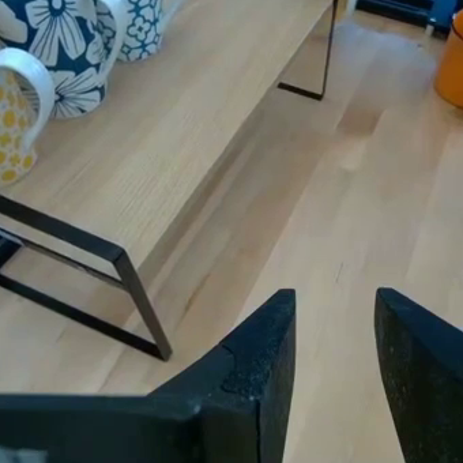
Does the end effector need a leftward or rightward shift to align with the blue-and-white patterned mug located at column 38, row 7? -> left
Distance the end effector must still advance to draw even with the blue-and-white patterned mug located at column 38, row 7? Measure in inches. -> 8.5
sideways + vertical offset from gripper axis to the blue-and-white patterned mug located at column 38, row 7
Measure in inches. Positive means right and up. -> [-6.9, 3.7]
